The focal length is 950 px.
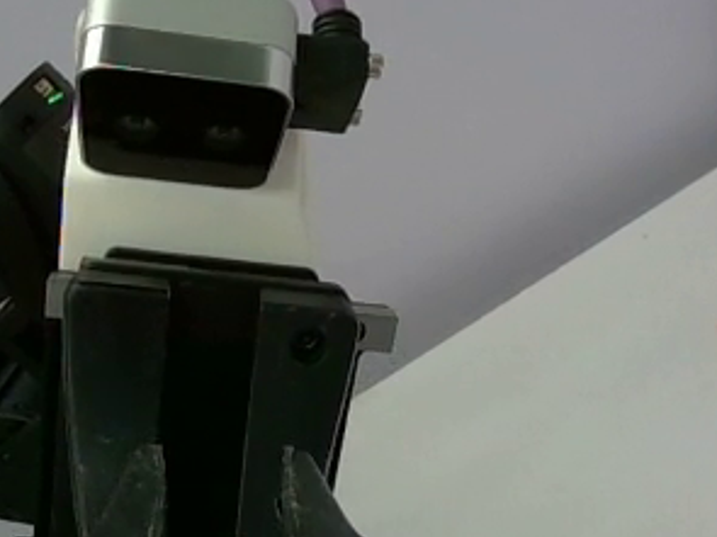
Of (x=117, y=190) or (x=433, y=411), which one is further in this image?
(x=433, y=411)

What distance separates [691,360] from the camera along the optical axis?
2.315 ft

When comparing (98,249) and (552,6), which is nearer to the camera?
(98,249)

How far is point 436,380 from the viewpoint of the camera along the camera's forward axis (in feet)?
2.572

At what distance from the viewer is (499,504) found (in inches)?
25.49

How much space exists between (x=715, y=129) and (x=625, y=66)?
0.139 metres

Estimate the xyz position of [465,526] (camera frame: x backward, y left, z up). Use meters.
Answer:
(-0.640, -0.071, -0.173)

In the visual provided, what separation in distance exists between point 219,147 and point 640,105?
79.6 cm

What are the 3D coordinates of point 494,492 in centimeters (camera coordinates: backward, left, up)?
(-65.8, -9.2, -15.4)

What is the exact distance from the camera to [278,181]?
0.210m

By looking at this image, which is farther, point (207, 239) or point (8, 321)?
point (8, 321)

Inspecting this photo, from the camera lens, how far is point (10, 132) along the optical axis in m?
0.255

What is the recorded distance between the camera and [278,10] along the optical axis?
181mm

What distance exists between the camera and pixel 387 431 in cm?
75.1

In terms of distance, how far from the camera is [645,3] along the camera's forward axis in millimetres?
892

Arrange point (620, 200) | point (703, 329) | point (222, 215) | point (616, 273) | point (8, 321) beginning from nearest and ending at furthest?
point (222, 215)
point (8, 321)
point (703, 329)
point (616, 273)
point (620, 200)

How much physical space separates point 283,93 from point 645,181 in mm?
832

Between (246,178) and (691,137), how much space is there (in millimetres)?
842

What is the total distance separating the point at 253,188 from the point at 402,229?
2.120ft

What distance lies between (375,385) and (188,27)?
64.7 centimetres

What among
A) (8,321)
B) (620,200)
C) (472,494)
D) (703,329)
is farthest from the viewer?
(620,200)

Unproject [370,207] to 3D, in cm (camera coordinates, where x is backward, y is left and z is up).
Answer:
(-82.9, -0.8, 5.1)

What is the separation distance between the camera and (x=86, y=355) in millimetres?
184
